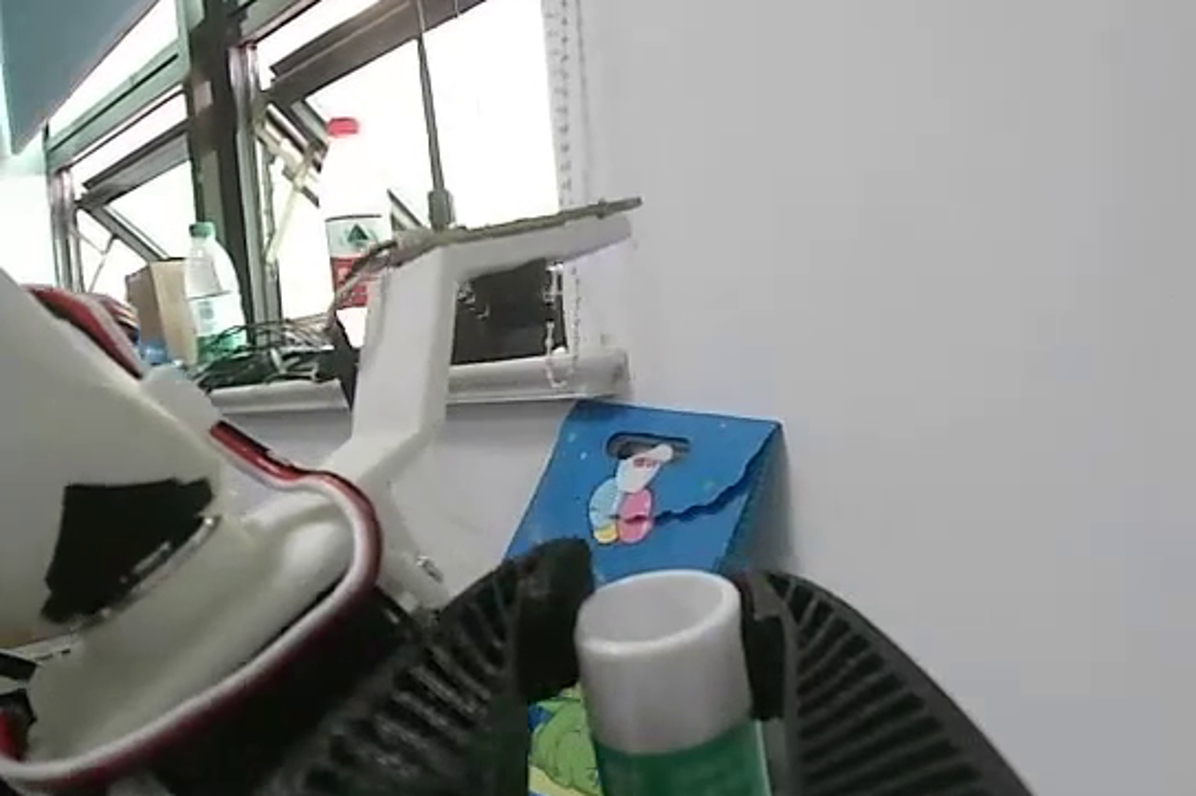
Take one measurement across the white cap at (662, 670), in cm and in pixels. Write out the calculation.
True span ≈ 2.1 cm
Edge pixels: (652, 572), (672, 751)
Span in the image = √((672 − 652)² + (751 − 572)²) = 180 px
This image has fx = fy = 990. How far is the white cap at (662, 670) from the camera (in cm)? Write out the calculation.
Depth = focal length × true span ÷ span in the image = 990 × 2.1 ÷ 180 = 11.6 cm
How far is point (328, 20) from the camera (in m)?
1.407
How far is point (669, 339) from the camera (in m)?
0.666
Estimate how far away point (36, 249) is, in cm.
212.9
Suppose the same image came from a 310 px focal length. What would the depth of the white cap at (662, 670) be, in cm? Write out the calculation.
Depth = focal length × true span ÷ span in the image = 310 × 2.1 ÷ 180 = 3.6 cm
